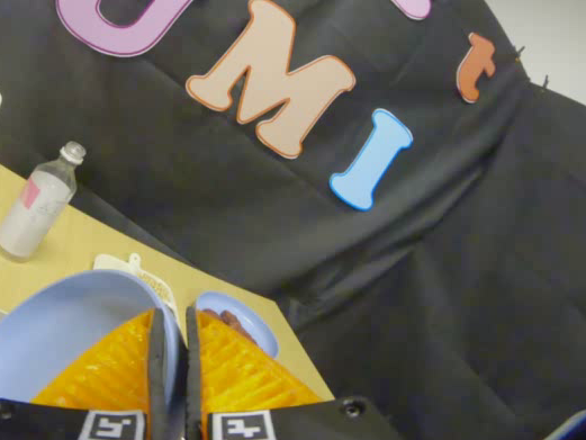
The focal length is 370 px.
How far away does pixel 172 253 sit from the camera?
3.009 feet

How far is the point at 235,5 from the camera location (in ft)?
2.365

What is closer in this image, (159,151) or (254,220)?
(159,151)

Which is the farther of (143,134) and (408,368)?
(408,368)

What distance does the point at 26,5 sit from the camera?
50.6cm

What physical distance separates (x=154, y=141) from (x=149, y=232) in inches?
10.43

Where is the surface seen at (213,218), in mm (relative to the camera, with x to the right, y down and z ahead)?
(-200, -2, 918)

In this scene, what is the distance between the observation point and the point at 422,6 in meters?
0.962

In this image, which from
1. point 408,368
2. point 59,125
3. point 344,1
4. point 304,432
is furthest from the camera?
point 408,368

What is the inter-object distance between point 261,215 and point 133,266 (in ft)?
1.405

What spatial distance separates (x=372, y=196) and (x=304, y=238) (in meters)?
0.264

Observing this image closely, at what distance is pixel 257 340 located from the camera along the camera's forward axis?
0.708 metres

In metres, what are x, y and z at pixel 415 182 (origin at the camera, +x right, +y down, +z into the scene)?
(0.408, -0.121, 1.162)

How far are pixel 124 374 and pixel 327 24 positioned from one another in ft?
3.251

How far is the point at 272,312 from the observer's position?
911 mm

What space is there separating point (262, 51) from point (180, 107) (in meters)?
0.258

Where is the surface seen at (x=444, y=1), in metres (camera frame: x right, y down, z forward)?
(0.611, -0.799, 0.995)

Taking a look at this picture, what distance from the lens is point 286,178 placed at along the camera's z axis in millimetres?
956

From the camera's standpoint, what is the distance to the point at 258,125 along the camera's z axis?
2.851 feet

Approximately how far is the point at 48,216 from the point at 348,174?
814 millimetres

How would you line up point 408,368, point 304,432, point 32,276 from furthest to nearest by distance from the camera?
point 408,368 → point 32,276 → point 304,432

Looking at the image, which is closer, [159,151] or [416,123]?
[159,151]

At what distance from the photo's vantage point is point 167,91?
29.24 inches
